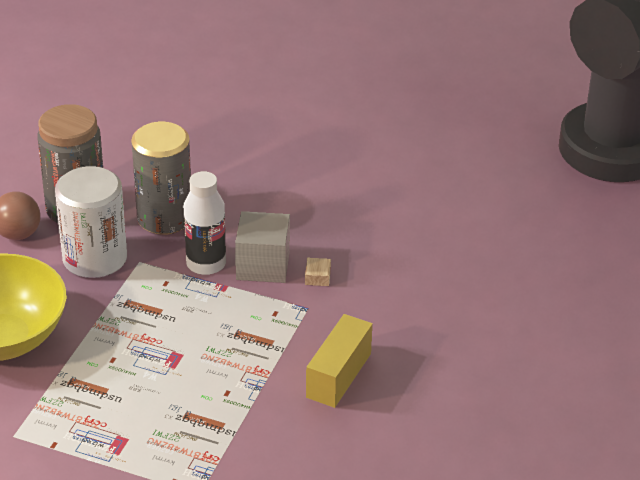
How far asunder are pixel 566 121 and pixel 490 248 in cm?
23.6

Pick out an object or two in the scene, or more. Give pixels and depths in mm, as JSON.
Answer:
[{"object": "can", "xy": [161, 176], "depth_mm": 1919}]

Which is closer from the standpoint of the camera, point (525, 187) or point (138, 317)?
point (138, 317)

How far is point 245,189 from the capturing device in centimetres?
204.8

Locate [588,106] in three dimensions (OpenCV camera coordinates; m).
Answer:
(0.330, -0.164, 2.066)

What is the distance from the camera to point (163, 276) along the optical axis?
192.2 centimetres

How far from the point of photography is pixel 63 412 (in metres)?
1.755

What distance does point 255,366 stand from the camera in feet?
5.945

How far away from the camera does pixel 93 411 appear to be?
1757mm

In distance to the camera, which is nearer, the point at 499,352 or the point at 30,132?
the point at 499,352

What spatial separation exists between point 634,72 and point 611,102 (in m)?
0.051

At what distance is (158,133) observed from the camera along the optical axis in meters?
1.928

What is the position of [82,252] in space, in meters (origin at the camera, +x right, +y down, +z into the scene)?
(-0.267, 0.014, 1.889)

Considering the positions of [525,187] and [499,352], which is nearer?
[499,352]

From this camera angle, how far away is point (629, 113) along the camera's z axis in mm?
2034

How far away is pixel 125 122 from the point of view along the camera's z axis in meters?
2.149

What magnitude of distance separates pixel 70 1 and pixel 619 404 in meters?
1.027

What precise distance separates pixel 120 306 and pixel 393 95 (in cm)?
52.5
